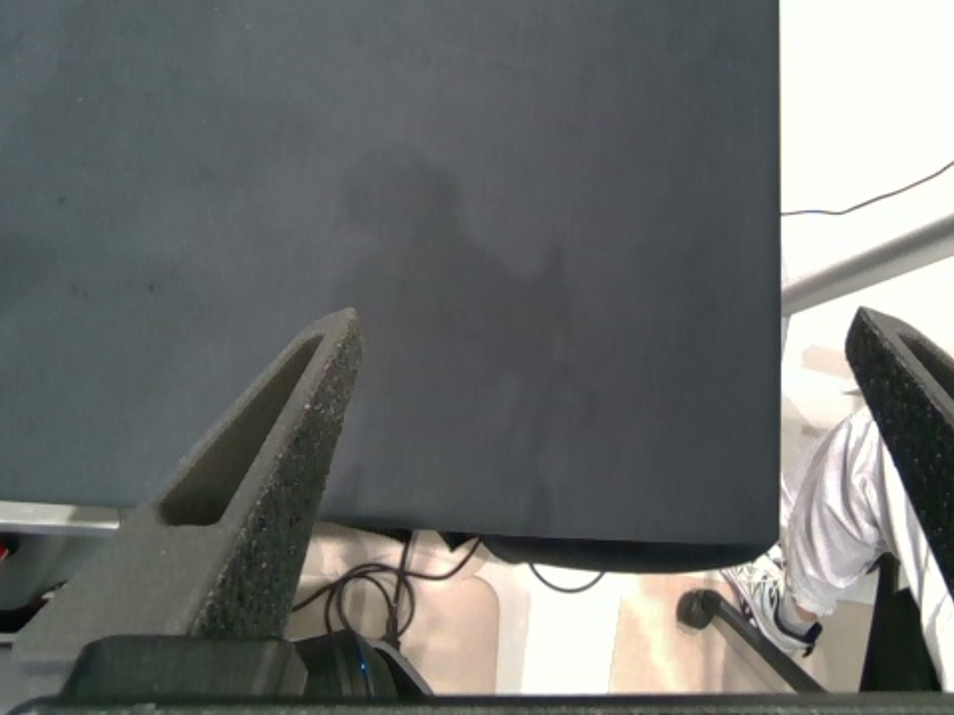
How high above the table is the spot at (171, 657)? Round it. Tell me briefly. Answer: Relative to the table, the height of the spot at (171, 657) is 0.28 m.
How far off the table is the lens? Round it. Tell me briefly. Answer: The camera is 0.35 m above the table.
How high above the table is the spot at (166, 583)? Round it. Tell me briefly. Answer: Relative to the table, the height of the spot at (166, 583) is 0.27 m.
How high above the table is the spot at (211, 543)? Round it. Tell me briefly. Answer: Measured up from the table, the spot at (211, 543) is at 0.27 m.
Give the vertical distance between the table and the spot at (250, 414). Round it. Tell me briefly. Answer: Measured up from the table, the spot at (250, 414) is at 0.25 m.
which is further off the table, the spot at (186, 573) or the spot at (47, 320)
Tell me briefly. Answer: The one that's higher is the spot at (186, 573).
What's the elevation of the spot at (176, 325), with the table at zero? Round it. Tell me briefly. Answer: Relative to the table, the height of the spot at (176, 325) is 0.00 m.
